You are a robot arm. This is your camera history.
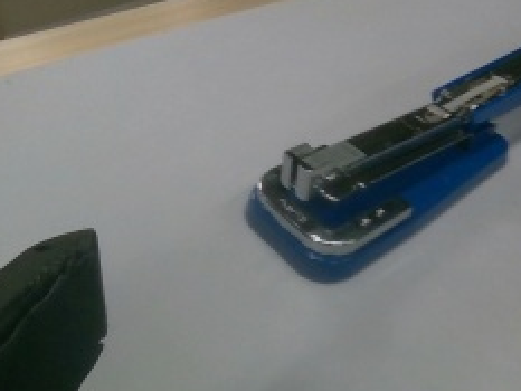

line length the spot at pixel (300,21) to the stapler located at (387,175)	8.2in
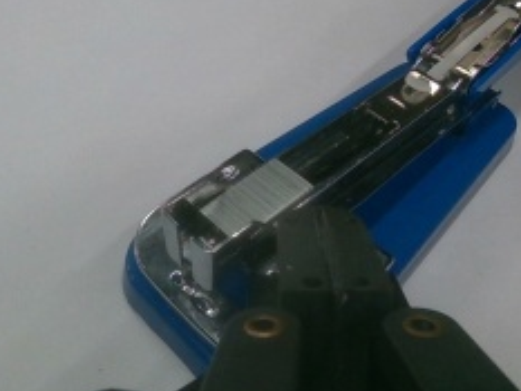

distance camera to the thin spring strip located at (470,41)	6.0in
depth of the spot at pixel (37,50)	7.5in
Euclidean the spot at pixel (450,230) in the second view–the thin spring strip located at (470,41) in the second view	2.4in
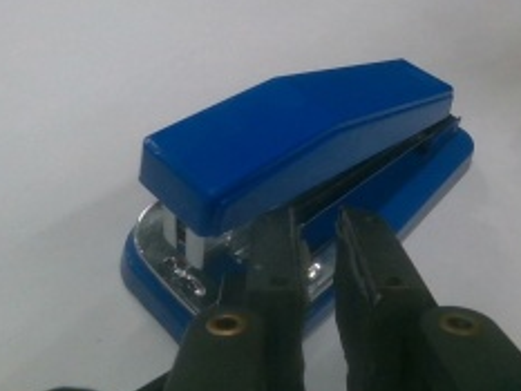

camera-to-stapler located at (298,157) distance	4.2in
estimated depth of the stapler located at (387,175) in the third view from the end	7.8in
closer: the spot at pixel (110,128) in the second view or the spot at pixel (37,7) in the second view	The spot at pixel (110,128) in the second view
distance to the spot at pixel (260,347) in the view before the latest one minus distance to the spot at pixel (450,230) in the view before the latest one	-3.1in
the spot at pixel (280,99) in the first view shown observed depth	11.1in
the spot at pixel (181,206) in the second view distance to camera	3.8in
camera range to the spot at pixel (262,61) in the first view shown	12.4in
